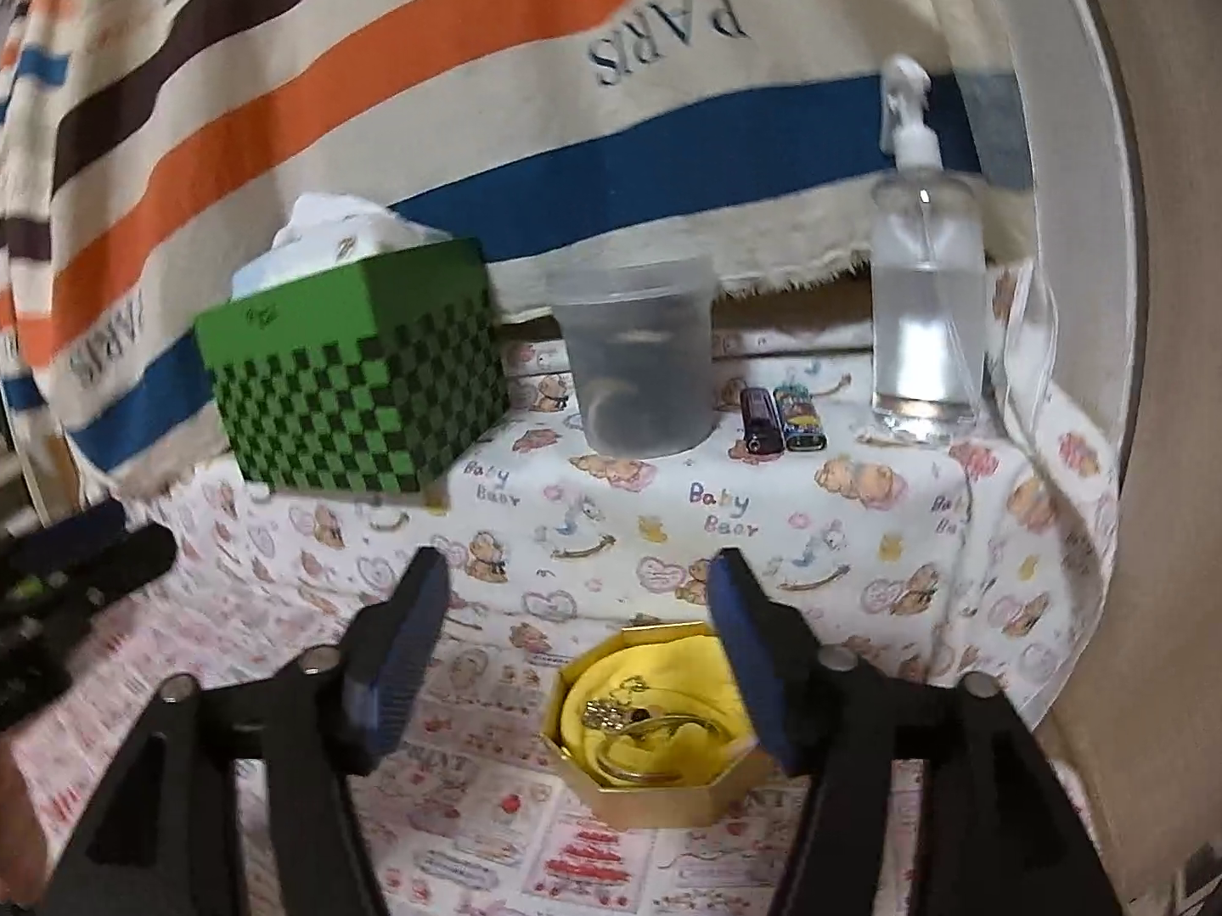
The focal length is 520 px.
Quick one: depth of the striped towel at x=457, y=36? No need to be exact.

10 in

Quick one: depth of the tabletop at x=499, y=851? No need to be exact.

7 in

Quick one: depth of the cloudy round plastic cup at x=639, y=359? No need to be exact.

10 in

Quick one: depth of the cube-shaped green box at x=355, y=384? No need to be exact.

10 in

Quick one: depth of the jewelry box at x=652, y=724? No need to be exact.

10 in

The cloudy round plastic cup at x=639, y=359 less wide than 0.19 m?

yes

